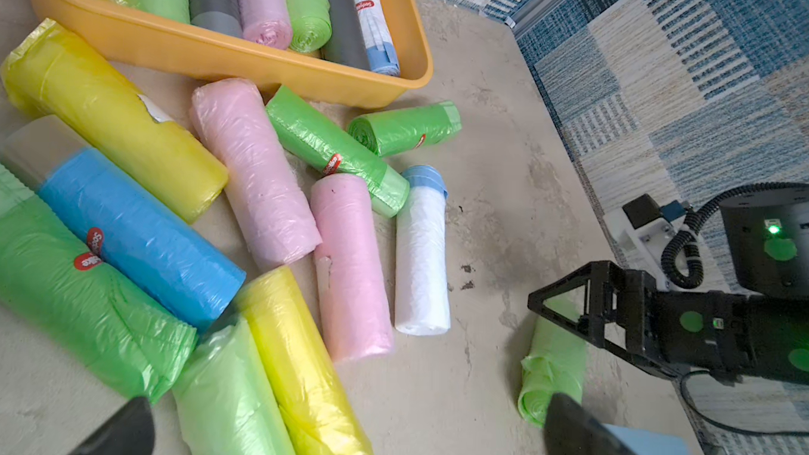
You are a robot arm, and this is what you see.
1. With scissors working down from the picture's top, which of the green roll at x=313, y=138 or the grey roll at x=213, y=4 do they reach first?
The grey roll.
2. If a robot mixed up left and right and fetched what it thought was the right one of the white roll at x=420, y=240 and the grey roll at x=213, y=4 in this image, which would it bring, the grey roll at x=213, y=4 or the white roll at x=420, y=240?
The grey roll.
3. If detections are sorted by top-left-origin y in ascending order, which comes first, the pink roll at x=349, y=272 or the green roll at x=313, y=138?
The green roll.
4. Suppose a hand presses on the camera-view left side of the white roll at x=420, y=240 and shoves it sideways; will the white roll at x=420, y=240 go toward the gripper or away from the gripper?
Away from the gripper.
